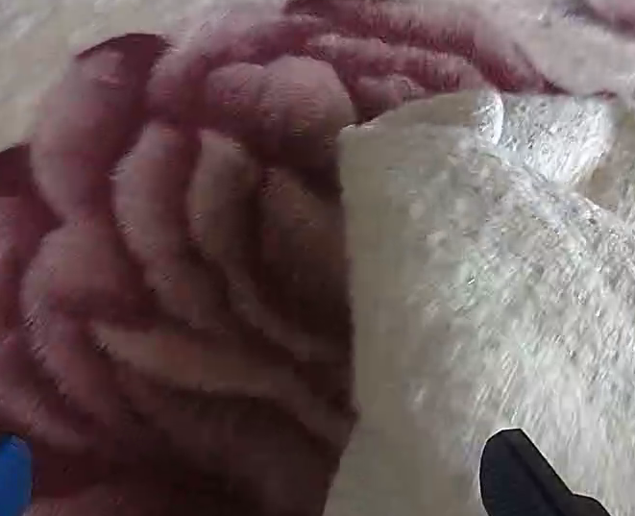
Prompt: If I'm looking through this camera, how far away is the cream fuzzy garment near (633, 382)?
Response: 16.8 cm

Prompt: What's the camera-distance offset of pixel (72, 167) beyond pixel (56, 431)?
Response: 5.0 cm

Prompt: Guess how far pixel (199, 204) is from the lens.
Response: 26.4 cm

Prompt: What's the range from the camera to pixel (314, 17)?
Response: 30.8 cm

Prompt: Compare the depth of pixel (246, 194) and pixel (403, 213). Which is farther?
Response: pixel (246, 194)

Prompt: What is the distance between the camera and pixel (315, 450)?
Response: 22.3 cm

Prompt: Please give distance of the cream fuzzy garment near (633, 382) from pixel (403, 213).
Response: 9.4 cm

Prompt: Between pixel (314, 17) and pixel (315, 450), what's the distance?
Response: 22.3 cm

